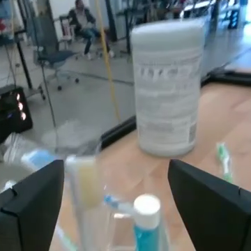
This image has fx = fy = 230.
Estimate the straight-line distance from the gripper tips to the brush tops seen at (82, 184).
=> Distance is 5.8 centimeters.
